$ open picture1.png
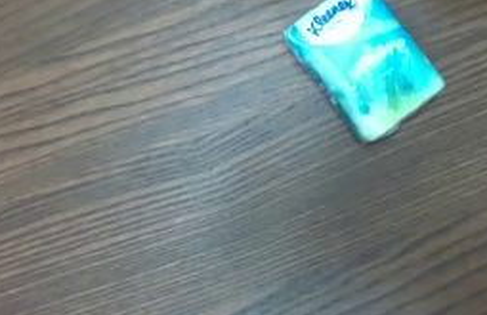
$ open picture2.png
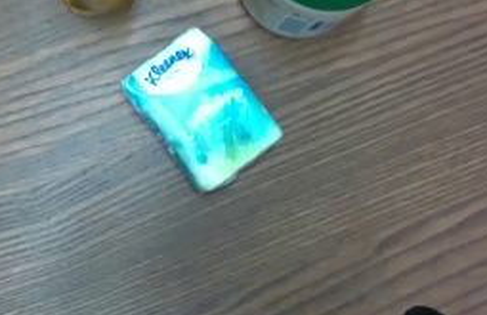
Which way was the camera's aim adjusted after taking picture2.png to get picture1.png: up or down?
Down.

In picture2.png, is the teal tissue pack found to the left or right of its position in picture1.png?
Left.

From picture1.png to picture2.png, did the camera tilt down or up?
Up.

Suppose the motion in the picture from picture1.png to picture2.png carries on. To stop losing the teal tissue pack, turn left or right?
Left.

